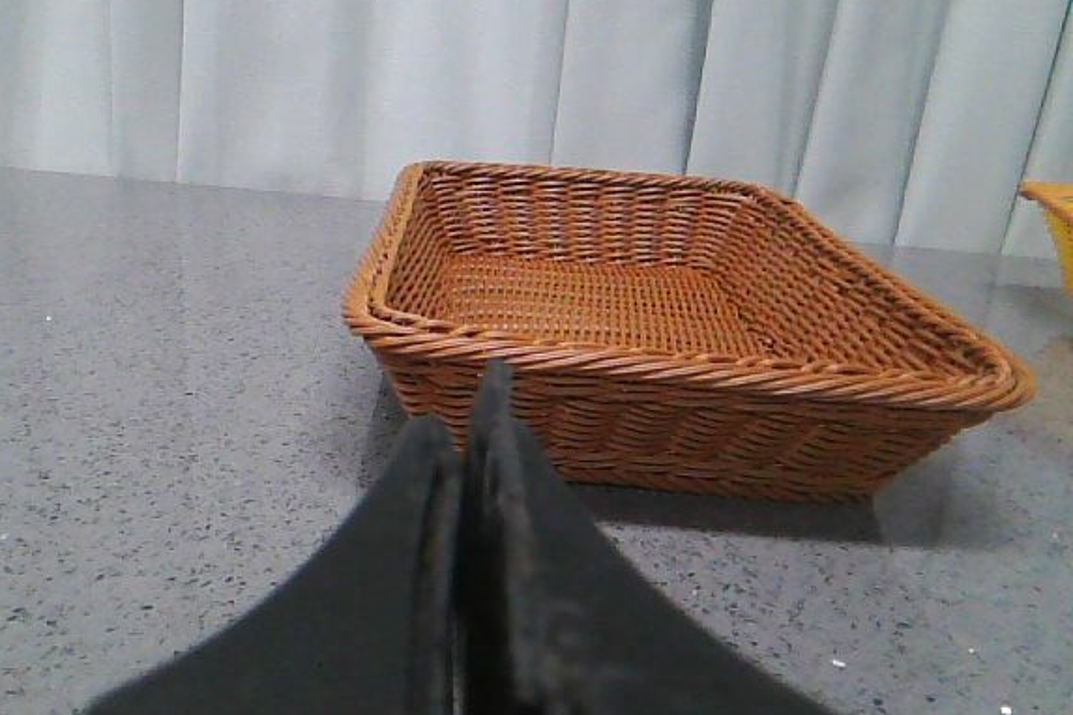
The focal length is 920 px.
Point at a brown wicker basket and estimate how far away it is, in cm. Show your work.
Pixel: (678, 371)
Opposite edges: (343, 308), (1019, 359)
Size in pixels = sqrt((1019 - 343)^2 + (359 - 308)^2) = 678 px
True size: about 23.9 cm
Depth = focal length * true size / size in pixels = 920 * 23.9 / 678 = 32.4 cm
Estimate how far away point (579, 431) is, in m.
0.322
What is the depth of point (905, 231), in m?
0.805
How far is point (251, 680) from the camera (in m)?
0.061
